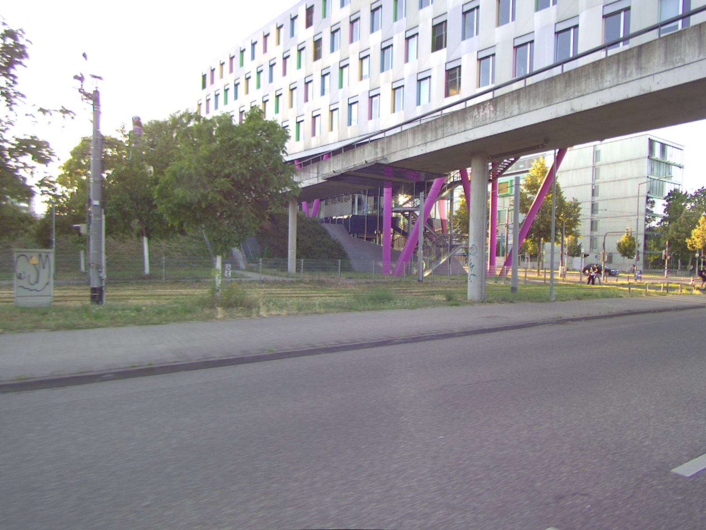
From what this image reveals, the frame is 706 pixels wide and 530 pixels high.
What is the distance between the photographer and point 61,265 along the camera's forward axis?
27536mm

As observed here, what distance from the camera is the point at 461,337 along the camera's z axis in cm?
942

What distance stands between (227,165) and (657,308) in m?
17.5

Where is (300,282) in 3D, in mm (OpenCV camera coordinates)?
(-3035, 992, 25090)

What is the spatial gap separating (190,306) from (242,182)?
3.42 m

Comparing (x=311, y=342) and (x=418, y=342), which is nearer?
(x=311, y=342)

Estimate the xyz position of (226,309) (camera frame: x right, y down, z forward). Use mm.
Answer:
(-3297, 1105, 11214)

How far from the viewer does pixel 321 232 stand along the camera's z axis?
4308cm

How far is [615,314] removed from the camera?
1515cm

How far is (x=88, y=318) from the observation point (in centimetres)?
893

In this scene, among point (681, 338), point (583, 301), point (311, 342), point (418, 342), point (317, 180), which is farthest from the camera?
point (317, 180)

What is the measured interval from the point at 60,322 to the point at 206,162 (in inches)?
185

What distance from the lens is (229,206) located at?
1159 cm

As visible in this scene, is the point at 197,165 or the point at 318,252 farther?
the point at 318,252

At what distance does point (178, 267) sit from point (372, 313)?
2318 cm

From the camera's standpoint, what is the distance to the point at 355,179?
25.5m

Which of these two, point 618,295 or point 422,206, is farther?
point 422,206

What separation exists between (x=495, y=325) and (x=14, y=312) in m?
11.4

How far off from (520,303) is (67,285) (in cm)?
1913

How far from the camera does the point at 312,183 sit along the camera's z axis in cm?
2729

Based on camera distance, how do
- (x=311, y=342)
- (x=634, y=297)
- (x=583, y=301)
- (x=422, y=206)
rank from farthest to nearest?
(x=422, y=206)
(x=634, y=297)
(x=583, y=301)
(x=311, y=342)

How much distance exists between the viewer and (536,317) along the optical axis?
41.7ft

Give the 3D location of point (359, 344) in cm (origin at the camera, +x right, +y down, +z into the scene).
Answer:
(12, 146, 832)
